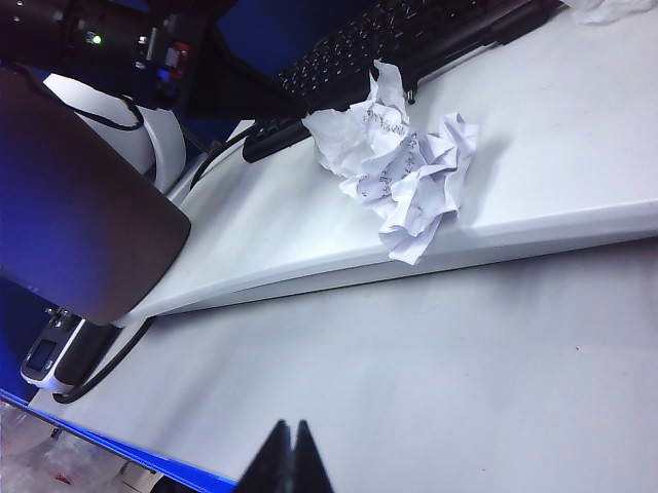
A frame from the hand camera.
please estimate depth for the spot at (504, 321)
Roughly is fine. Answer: 0.25 m
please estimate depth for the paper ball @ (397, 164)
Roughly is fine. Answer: 0.26 m
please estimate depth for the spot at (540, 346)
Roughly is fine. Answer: 0.23 m
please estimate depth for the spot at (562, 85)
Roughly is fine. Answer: 0.26 m
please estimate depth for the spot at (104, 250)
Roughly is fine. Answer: 0.48 m
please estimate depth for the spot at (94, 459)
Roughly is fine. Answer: 1.68 m
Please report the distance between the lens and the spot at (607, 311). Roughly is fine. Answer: 0.22 m
